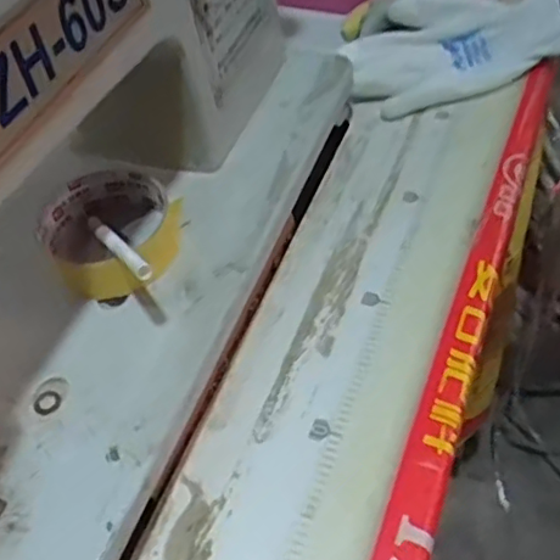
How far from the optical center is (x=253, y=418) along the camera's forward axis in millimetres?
425

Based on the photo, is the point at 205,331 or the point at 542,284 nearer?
the point at 205,331

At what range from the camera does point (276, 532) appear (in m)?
0.381

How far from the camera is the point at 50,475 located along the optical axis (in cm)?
35.6

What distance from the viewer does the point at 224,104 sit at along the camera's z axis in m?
0.481

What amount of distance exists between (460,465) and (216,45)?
0.922 meters

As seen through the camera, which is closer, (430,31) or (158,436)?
(158,436)

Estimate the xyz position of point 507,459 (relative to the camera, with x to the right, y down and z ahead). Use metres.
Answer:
(0.379, 0.300, 1.186)

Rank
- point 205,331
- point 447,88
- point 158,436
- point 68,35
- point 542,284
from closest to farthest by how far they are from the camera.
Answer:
point 68,35
point 158,436
point 205,331
point 447,88
point 542,284

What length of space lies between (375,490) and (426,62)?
371mm

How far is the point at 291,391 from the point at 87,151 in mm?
208

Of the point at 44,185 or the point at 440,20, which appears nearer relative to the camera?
the point at 44,185

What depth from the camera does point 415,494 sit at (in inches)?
15.04

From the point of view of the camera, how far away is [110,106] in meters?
0.454

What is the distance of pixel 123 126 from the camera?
1.511ft

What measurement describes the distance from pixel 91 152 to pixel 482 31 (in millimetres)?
356

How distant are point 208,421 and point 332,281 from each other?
12.8cm

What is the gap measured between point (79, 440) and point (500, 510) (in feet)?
3.110

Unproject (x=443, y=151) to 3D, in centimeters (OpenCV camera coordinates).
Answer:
(13.0, -10.2, 56.0)

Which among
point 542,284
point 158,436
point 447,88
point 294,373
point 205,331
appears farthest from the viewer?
point 542,284

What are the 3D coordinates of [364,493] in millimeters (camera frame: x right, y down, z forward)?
(45, 115, 383)

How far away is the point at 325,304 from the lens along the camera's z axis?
474mm

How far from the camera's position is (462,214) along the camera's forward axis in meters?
0.510
